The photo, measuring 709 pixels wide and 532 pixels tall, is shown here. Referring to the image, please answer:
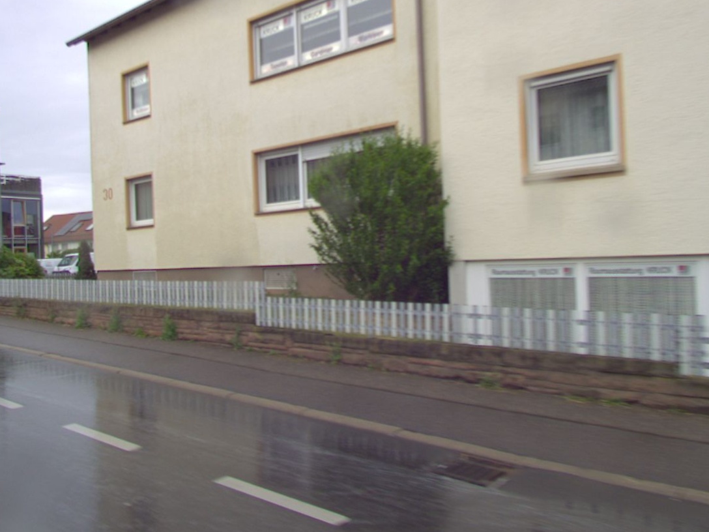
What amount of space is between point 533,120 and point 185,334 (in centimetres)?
583

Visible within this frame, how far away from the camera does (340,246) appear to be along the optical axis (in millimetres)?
10351

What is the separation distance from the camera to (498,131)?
9.49 m

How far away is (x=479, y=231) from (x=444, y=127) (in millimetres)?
1654

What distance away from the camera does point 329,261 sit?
35.3 ft

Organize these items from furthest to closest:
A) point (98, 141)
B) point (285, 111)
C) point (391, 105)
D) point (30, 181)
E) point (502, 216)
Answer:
point (30, 181)
point (98, 141)
point (285, 111)
point (391, 105)
point (502, 216)

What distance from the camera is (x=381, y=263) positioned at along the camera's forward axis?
10.2m

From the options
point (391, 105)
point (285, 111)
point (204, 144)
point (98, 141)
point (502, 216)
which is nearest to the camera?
point (502, 216)

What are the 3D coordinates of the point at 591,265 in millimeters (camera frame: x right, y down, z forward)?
(3105, -15, 8894)

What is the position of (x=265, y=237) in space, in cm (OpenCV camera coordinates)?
(-191, -58, 1377)

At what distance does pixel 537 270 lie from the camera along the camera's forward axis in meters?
9.32

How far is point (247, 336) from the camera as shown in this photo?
873 cm

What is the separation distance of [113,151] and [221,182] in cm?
468

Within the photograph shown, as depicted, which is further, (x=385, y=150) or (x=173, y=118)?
(x=173, y=118)

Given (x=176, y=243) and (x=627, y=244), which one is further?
(x=176, y=243)

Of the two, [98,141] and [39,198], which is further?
[39,198]

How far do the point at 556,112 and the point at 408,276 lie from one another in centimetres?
315

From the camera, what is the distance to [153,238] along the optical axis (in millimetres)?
16365

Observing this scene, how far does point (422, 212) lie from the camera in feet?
32.6

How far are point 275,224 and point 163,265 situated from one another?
4149 millimetres

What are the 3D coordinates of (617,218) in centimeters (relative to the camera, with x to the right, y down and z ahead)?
(332, -59, 856)

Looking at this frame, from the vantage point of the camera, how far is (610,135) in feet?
29.8

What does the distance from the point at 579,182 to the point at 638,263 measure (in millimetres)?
1247
